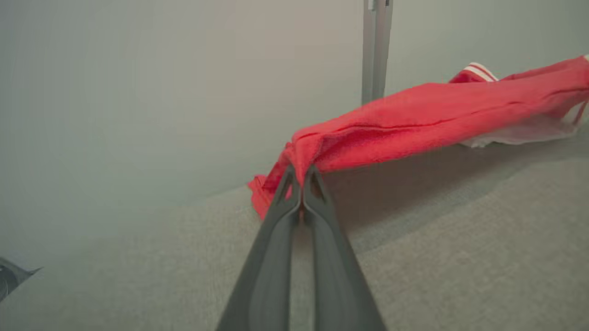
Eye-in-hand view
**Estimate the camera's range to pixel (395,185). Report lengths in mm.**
171mm.

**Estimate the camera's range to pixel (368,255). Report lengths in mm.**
135mm.

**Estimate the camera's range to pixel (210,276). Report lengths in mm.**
139mm.

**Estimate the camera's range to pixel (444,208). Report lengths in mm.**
150mm.

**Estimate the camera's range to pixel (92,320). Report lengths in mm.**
128mm.

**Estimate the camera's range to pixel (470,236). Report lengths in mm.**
133mm.

